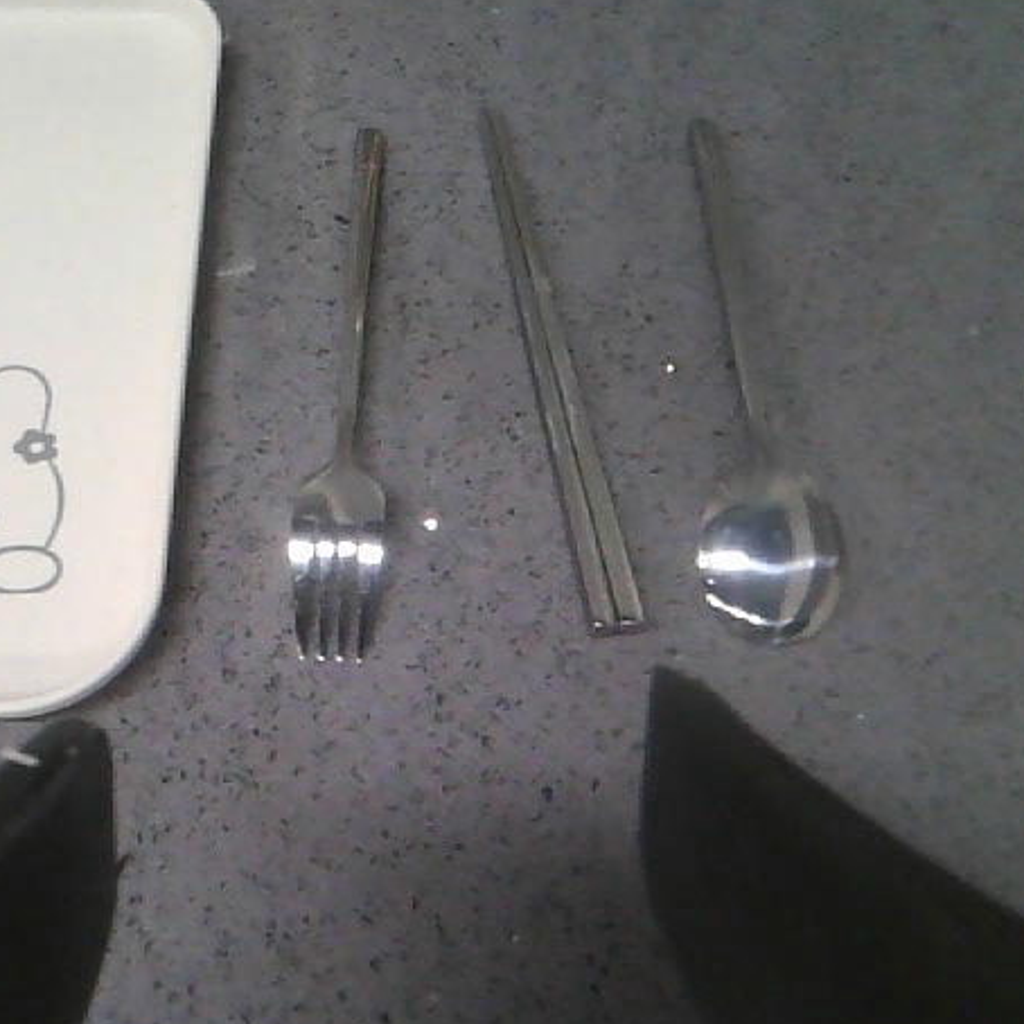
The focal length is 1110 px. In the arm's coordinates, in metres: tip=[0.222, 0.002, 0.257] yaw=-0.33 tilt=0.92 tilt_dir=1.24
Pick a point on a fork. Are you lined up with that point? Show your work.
Fork: at (350, 422)
Where the gripper would land if lowered vertically: (397, 996)
Gap right in the picture ≈ -0.009 m
Gap up in the picture ≈ 0.146 m
Picture right, in the arm's axes = (cos(yaw), sin(yaw)) = (cos(-0.33), sin(-0.33)) = (0.946, -0.324)
Picture up, in the arm's axes = (-sin(yaw), cos(yaw)) = (0.324, 0.946)
Move = gap right · picture right + gap up · picture up = -0.009 · (0.946, -0.324) + 0.146 · (0.324, 0.946) = (0.039, 0.141) m
New position = tip + move = (0.222, 0.002) + (0.039, 0.141) = (0.261, 0.143) m
Distance to move = √(0.039² + 0.141²) = 0.146 m
Lined up (within 0.02 m)? 0.146 ≥ 0.02, so no
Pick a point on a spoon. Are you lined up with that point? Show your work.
Spoon: at (758, 445)
Where the gripper would land if lowered vertically: (397, 996)
Gap right in the picture ≈ 0.104 m
Gap up in the picture ≈ 0.137 m
Picture right, in the arm's axes = (cos(yaw), sin(yaw)) = (cos(-0.33), sin(-0.33)) = (0.946, -0.324)
Picture up, in the arm's axes = (-sin(yaw), cos(yaw)) = (0.324, 0.946)
Move = gap right · picture right + gap up · picture up = 0.104 · (0.946, -0.324) + 0.137 · (0.324, 0.946) = (0.143, 0.096) m
New position = tip + move = (0.222, 0.002) + (0.143, 0.096) = (0.365, 0.098) m
Distance to move = √(0.143² + 0.096²) = 0.172 m
Lined up (within 0.02 m)? 0.172 ≥ 0.02, so no
